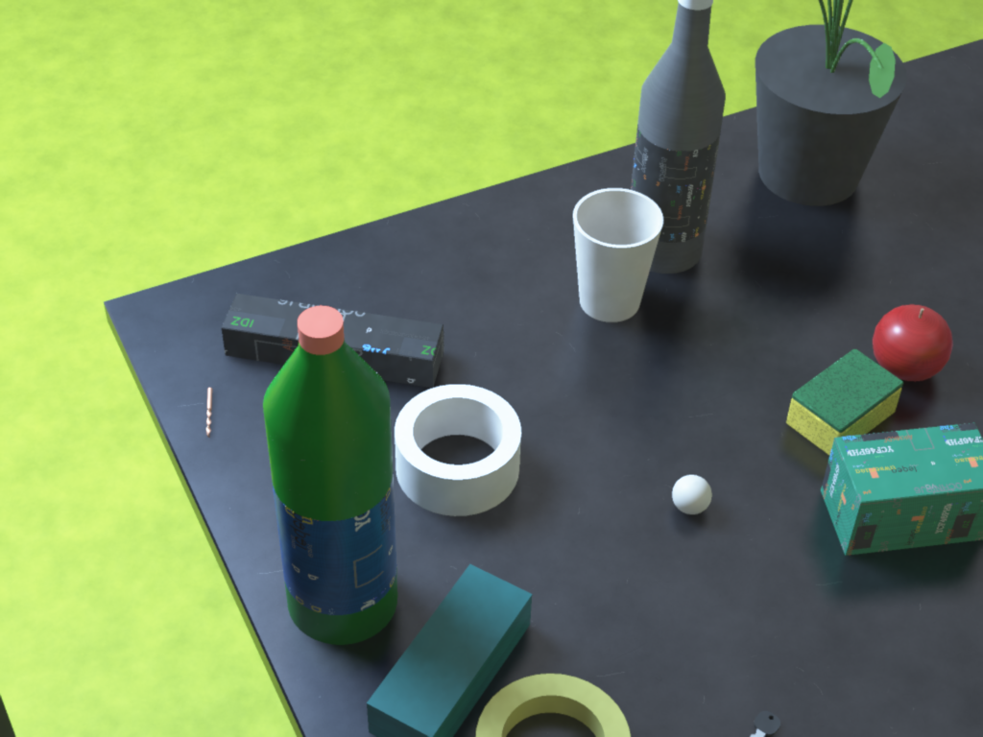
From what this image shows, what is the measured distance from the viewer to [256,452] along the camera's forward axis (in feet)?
4.58

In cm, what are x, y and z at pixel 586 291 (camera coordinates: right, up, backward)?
(8.8, 7.2, -149.7)

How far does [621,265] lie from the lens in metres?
1.45

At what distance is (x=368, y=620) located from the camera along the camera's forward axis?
4.096 ft

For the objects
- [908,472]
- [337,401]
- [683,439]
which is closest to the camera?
[337,401]

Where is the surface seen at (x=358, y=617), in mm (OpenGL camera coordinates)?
(-102, -191, -1240)

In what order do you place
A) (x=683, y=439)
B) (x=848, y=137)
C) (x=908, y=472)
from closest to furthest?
(x=908, y=472) < (x=683, y=439) < (x=848, y=137)

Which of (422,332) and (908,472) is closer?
(908,472)

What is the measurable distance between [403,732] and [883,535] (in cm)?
42.8

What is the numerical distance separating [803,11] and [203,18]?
50.93 inches

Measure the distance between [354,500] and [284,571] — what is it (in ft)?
0.43

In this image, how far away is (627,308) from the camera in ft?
4.93

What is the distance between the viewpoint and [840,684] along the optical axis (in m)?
1.24

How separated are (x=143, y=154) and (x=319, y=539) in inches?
83.19

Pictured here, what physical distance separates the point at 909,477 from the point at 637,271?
0.32m

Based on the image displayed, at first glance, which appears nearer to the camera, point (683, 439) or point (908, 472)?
point (908, 472)

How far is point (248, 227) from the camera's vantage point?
2990 millimetres

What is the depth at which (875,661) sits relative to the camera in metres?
1.26

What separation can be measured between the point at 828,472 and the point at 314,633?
446 mm

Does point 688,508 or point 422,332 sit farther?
point 422,332

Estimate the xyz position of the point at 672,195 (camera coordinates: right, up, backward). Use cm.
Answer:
(16.7, 16.0, -149.0)

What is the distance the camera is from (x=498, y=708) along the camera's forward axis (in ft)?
3.92

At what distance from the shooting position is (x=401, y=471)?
53.24 inches
